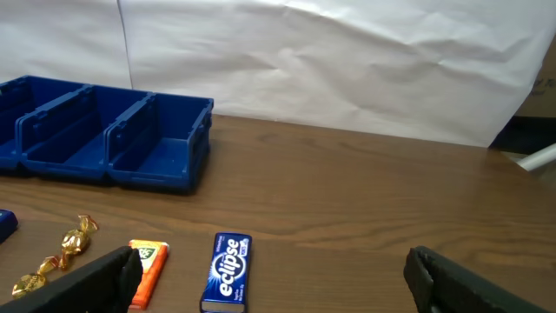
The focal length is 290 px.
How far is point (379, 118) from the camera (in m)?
0.595
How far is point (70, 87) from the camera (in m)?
0.437
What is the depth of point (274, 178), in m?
0.436
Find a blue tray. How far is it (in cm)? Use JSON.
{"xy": [93, 130], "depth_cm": 45.7}
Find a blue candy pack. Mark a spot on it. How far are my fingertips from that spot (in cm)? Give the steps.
Where the fingertips would meet: at (277, 246), depth ≈ 9.9 cm
Blue candy pack: at (224, 295), depth ≈ 23.4 cm
Ahead = object depth − fingertip depth = 23.4 − 9.9 = 13.5 cm
Right of the fingertips ≈ -4.3 cm
Down from the fingertips ≈ 8.1 cm
Total distance = √(ahead² + right² + down²) = √(13.5² + (-4.3)² + 8.1²) = 16.3 cm
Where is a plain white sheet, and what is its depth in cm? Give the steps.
Pixel: (412, 69)
Edges: (131, 73), (536, 73)
Span in pixels = 536 − 131 = 405 px
Actual span ≈ 77.9 cm
Depth = focal length × actual span / span in pixels = 290 × 77.9 / 405 = 55.8 cm
